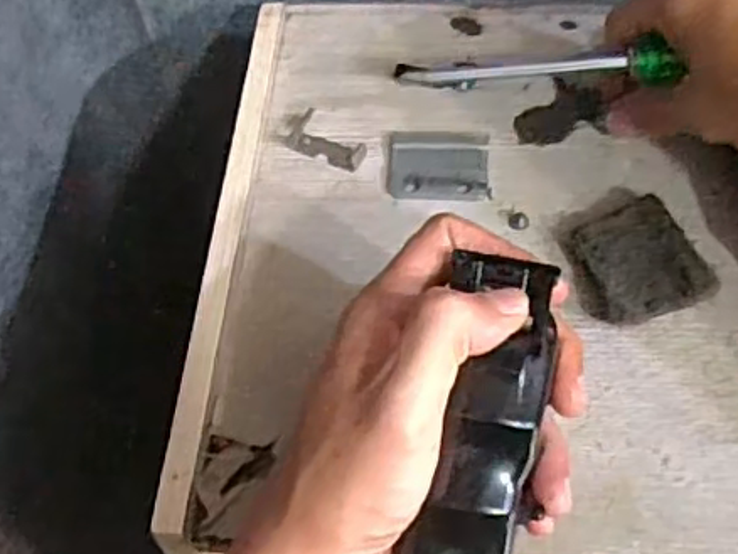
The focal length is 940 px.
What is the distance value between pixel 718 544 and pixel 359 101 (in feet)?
0.850

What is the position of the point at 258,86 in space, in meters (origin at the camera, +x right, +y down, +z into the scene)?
(-0.056, -0.097, 0.475)

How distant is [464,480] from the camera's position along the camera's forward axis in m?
0.321

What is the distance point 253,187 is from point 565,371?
7.32 inches

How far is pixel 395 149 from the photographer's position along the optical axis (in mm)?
452

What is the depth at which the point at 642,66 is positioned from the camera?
1.288 feet

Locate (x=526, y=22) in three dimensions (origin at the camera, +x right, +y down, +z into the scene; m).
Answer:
(0.083, -0.134, 0.496)

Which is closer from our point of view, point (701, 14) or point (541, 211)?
point (701, 14)

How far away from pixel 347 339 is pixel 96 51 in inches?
14.98

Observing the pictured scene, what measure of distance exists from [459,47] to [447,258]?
18.9 cm

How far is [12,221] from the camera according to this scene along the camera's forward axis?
0.521 metres

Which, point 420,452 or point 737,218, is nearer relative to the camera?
point 420,452

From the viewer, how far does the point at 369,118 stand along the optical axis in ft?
1.521

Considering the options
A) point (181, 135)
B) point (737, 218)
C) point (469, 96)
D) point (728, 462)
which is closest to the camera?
point (728, 462)

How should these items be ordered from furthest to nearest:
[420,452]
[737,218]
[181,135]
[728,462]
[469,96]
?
[181,135] → [469,96] → [737,218] → [728,462] → [420,452]

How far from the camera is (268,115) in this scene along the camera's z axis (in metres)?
0.468

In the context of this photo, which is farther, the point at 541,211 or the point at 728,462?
the point at 541,211

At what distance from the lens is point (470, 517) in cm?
32.0

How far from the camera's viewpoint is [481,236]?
0.339 metres

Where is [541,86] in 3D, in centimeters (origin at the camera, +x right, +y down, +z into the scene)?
(8.6, -9.5, 47.1)

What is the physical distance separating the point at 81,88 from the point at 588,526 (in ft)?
1.409

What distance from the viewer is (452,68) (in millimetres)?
476

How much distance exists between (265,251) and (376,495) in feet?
0.553
